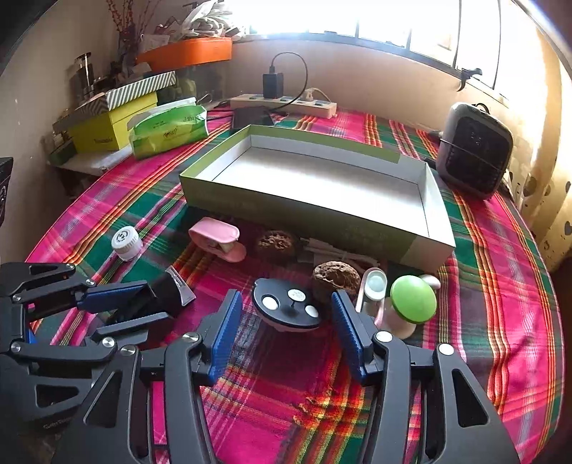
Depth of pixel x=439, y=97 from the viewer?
I'd estimate 384 mm.
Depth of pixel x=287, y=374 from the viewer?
I'd estimate 109 mm.
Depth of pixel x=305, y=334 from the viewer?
I'd estimate 126 mm.
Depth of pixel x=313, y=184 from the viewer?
I'd estimate 231 mm.
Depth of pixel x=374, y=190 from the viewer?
I'd estimate 229 mm.
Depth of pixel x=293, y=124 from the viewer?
I'd estimate 368 mm.
